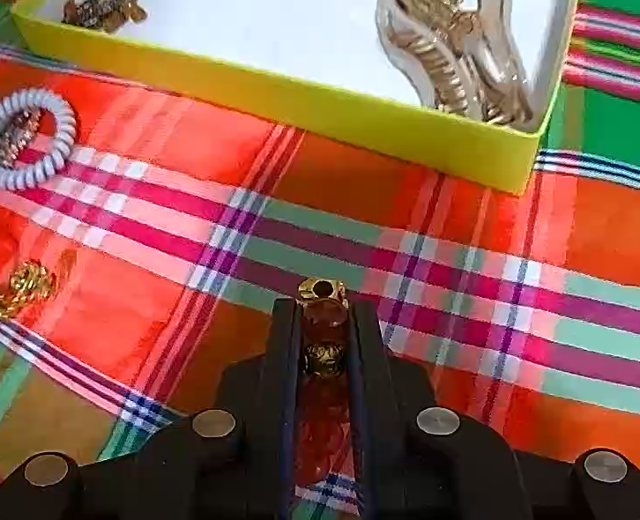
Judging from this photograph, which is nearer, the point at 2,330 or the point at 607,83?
the point at 2,330

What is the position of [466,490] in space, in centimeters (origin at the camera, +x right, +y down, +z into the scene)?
(2.0, 3.2, 6.9)

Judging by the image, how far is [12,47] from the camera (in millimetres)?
278

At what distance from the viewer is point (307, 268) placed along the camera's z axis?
0.185 m

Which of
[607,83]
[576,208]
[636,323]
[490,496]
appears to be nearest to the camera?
[490,496]

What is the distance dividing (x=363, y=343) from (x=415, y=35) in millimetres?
127

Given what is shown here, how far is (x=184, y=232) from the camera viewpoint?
0.198 metres

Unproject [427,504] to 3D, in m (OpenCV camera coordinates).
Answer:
(0.015, 0.036, 0.072)

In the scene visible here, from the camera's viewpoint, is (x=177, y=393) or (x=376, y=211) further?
(x=376, y=211)

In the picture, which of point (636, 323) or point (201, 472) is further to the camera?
point (636, 323)

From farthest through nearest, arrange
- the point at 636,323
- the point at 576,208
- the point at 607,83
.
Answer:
1. the point at 607,83
2. the point at 576,208
3. the point at 636,323

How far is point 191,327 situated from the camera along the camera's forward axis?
179 millimetres

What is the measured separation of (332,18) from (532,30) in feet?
0.324

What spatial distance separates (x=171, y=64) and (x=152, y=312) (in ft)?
0.344

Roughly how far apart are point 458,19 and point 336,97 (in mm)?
54

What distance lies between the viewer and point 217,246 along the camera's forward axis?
0.634 ft

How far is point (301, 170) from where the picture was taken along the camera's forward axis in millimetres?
205

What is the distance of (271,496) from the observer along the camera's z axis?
0.073m

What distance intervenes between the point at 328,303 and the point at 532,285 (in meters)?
0.084

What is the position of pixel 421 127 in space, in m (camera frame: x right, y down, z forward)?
(0.035, -0.045, 0.178)

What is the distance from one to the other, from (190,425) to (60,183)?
0.176m

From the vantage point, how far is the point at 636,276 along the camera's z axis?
16.5 centimetres

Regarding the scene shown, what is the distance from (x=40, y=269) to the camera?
19.8 centimetres
